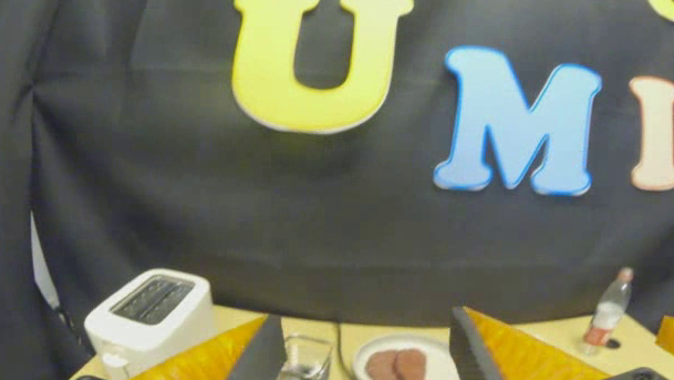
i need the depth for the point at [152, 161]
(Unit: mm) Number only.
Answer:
671
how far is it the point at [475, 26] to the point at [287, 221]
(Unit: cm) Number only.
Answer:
59.0
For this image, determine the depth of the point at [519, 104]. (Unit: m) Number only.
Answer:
0.622
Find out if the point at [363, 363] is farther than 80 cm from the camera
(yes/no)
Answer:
no
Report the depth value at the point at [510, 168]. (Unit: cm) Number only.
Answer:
65.4
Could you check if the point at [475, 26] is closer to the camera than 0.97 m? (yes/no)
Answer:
yes
